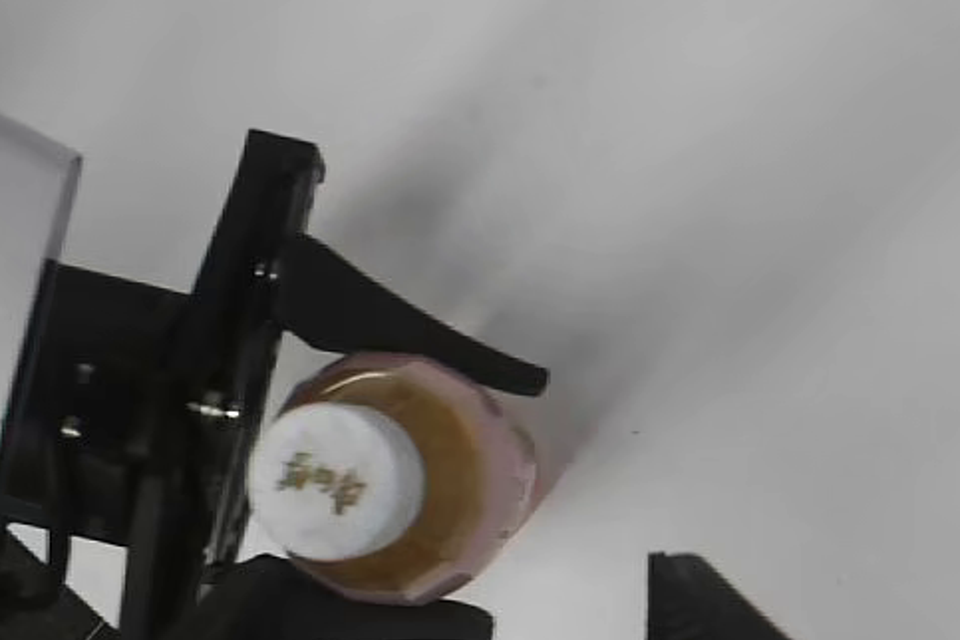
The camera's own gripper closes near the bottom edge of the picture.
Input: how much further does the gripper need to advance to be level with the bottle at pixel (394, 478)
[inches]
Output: Still 2.2 inches.
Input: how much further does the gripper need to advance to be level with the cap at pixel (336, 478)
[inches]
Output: Still 2.2 inches.
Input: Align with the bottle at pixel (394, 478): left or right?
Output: Should be left.
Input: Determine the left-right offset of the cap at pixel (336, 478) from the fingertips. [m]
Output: 0.022 metres left, roughly.
